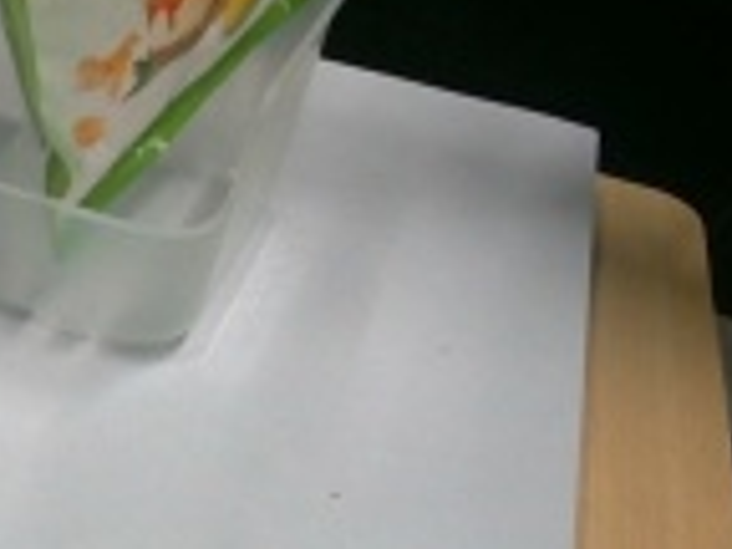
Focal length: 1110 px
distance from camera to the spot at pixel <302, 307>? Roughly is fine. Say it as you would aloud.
thirty-eight centimetres

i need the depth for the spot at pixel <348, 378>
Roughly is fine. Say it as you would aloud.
thirty-six centimetres

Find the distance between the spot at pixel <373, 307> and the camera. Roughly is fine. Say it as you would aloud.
forty centimetres

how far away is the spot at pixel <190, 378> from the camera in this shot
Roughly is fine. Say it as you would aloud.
thirty-four centimetres

